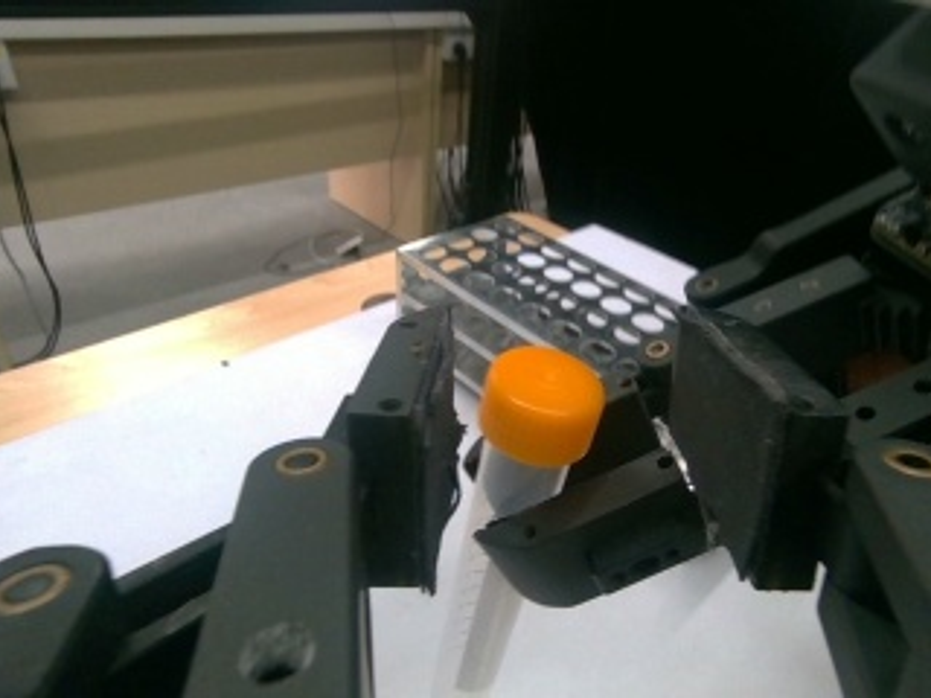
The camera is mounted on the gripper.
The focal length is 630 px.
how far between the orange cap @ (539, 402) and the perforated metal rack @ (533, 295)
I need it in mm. about 271 mm
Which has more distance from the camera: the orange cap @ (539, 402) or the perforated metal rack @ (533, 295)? the perforated metal rack
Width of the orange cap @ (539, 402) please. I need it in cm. about 2.1 cm
